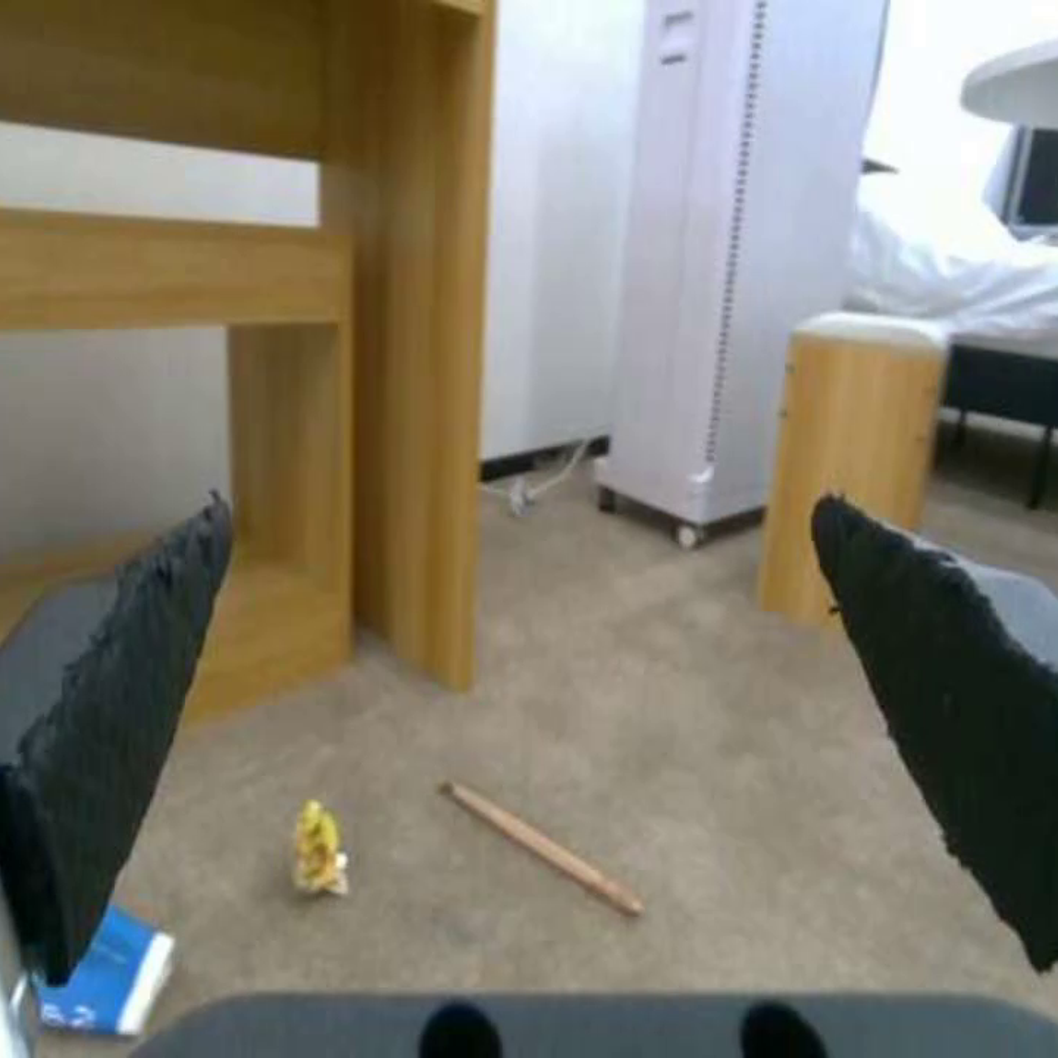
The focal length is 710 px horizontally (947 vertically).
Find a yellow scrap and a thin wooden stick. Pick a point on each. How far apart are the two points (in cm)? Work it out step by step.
Yellow scrap: at (319, 847), depth ≈ 72.8 cm
Thin wooden stick: at (540, 847), depth ≈ 76.7 cm
Difference across the image ≈ 23.1 cm
Depth difference = 76.7 − 72.8 = 3.9 cm
Straight-line distance = √(difference across the image² + depth difference²) = √(23.1² + 3.9²) = 23.4 cm
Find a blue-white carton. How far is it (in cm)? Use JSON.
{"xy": [108, 979], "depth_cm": 56.9}
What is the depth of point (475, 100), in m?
0.850
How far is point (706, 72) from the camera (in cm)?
141.1
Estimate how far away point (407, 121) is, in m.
0.943
